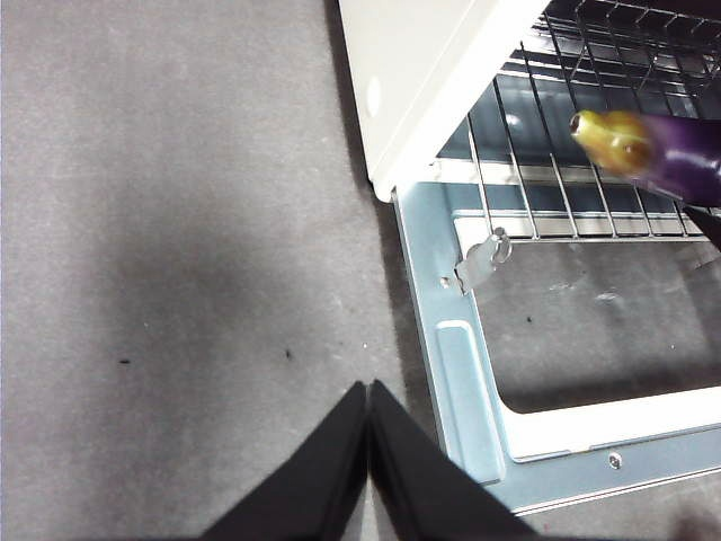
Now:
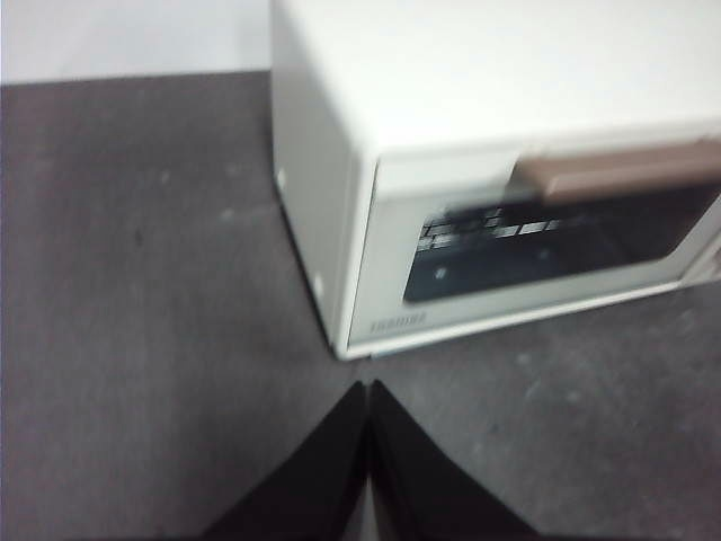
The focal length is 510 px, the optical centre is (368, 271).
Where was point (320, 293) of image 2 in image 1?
[371, 106]
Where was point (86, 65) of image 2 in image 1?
out of view
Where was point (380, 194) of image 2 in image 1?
out of view
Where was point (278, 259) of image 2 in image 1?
[311, 51]
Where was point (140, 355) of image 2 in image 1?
[119, 129]
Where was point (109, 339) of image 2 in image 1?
[80, 98]
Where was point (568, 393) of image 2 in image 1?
[614, 296]
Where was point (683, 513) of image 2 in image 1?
hidden
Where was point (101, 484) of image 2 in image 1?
[57, 280]
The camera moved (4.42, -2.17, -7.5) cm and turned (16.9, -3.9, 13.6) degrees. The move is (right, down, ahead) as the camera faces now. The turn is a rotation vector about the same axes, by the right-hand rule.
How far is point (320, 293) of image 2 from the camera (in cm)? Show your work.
In image 1: (371, 106)
Lens distortion: small
Corrected for the turn = (371, 106) rotated by (-16.9, 3.9, -13.6) degrees = (385, 260)
Parallax in x = 385 − 320 = 65 px
Pixels from centre = 385 − 368 = 17 px
Depth = (focal length × move right − pixels from centre × move ahead) / parallax = (510 × 4.42 − 17 × (-7.5)) / 65 = (2254.2 − (-127.5)) / 65 = 2381.7 / 65 = 36.6 cm
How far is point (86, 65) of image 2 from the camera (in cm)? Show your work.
In image 1: out of view, so can't triangulate
Depth ≈ 59.7 cm
